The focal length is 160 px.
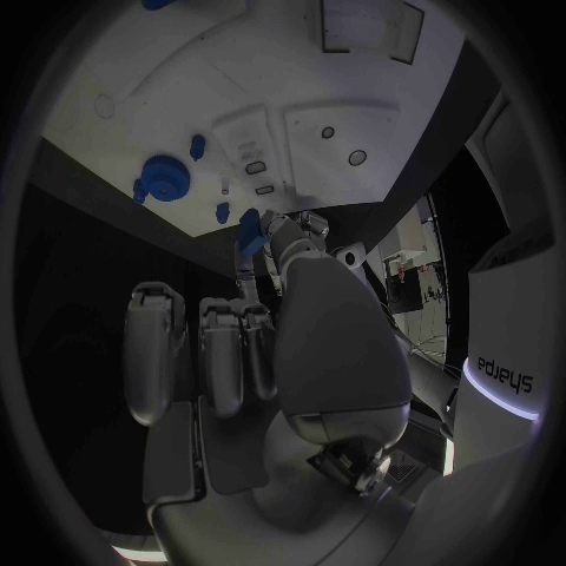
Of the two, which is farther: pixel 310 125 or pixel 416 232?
pixel 416 232

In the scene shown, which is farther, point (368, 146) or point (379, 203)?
point (379, 203)

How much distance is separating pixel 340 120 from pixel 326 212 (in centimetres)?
17.6

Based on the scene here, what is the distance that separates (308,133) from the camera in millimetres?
128

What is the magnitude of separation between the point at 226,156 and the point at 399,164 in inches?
8.64

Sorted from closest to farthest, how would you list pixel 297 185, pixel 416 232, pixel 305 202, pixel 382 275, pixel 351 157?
pixel 351 157
pixel 297 185
pixel 305 202
pixel 416 232
pixel 382 275

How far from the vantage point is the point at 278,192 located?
0.21 meters

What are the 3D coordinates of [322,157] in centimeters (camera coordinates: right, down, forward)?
(4.9, -11.4, 15.6)

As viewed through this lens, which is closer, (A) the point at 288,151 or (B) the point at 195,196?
(A) the point at 288,151

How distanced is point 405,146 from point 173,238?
1.446 feet

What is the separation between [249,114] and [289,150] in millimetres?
55

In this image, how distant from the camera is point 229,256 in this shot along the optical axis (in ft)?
1.57

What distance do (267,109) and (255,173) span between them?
7.0cm

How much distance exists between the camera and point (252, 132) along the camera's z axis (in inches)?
4.83

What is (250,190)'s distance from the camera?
0.20 meters

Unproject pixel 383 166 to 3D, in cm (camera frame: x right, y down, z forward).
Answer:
(13.8, -12.3, 16.2)

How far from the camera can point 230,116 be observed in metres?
0.11

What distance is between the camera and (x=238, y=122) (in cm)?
11.1

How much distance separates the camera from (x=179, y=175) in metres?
0.15

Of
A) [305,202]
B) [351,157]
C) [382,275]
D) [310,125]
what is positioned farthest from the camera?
[382,275]

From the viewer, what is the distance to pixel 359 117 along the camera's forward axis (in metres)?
0.11

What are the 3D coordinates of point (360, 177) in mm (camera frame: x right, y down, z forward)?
(111, -116, 183)

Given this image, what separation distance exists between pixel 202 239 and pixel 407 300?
5.886 feet
